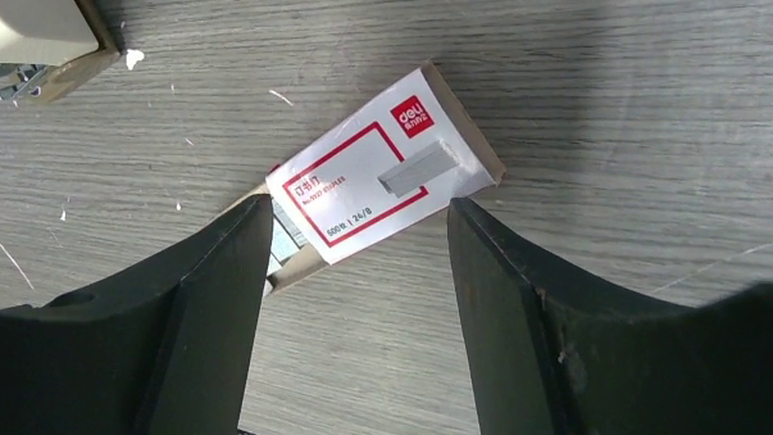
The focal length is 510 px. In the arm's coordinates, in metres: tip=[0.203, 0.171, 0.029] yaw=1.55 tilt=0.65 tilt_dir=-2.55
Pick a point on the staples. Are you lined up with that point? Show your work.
Staples: pixel (380, 168)
Spot straight below the gripper: (369, 198)
Offset right in the picture ≈ 0.004 m
Offset up in the picture ≈ 0.011 m
Picture right, in the arm's axes = (cos(yaw), sin(yaw)) = (cos(1.55), sin(1.55)) = (0.021, 1.000)
Picture up, in the arm's axes = (-sin(yaw), cos(yaw)) = (-1.000, 0.021)
Move = offset right × picture right + offset up × picture up = 0.004 × (0.021, 1.000) + 0.011 × (-1.000, 0.021) = (-0.011, 0.004) m
Target = tip + move = (0.203, 0.171) + (-0.011, 0.004) = (0.192, 0.175) m
Length of the move = √((-0.011)² + 0.004²) = 0.012 m
Lined up (within 0.02 m)? 0.012 < 0.02, so yes
